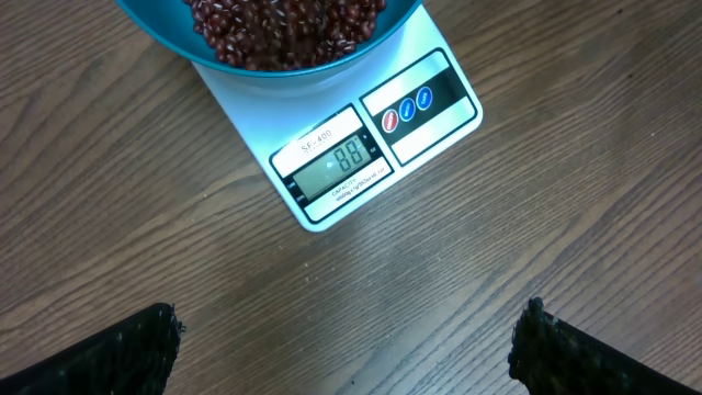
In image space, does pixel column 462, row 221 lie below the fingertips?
No.

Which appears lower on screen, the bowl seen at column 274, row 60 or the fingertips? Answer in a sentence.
In the frame, the fingertips appear lower than the bowl seen at column 274, row 60.

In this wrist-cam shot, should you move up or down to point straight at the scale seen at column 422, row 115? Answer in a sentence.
The answer is up.

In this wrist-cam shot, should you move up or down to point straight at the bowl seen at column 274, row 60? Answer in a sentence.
The answer is up.

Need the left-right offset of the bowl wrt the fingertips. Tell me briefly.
Roughly 4.6 centimeters to the left for the bowl.

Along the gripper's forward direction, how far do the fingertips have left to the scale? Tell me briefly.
17.8 centimeters more.

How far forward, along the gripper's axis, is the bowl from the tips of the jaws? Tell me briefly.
About 15.5 centimeters along the axis.

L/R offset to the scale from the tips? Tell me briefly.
About 5.0 centimeters to the right, I think.

